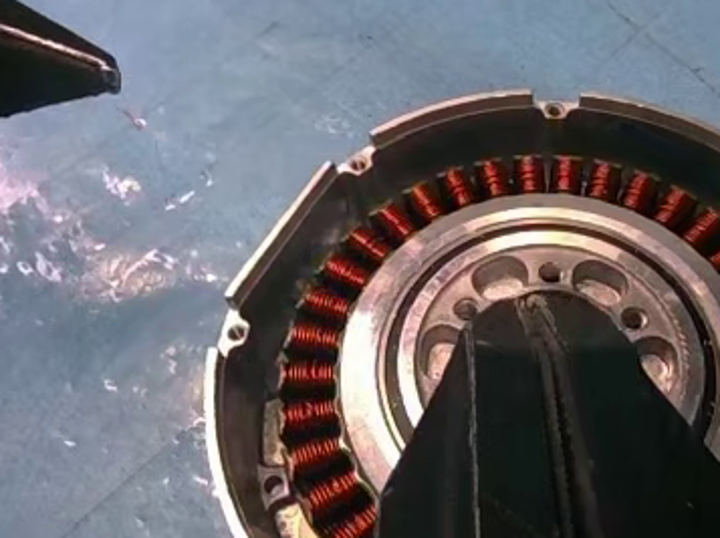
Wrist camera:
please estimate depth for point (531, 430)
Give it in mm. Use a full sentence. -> Measured from the camera, point (531, 430) is 69 millimeters away.
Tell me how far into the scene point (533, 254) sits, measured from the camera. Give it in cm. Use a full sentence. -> From the lens, point (533, 254) is about 11.6 centimeters away.
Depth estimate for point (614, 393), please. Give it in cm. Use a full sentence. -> From the lens, point (614, 393) is about 7.2 centimeters away.
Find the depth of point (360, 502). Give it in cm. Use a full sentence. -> Point (360, 502) sits 10.7 centimeters from the camera.
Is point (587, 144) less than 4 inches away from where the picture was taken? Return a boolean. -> False
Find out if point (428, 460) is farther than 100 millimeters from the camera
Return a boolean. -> False
